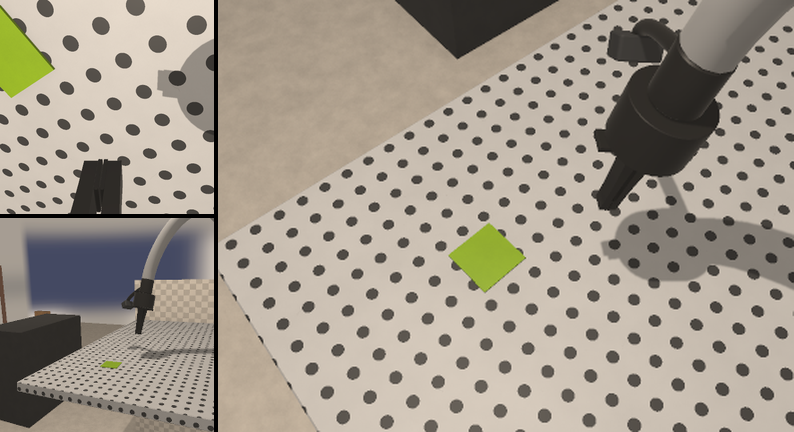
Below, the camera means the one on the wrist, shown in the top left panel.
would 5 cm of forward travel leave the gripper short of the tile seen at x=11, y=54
Yes

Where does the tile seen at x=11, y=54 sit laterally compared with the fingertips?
Left 8.4 cm

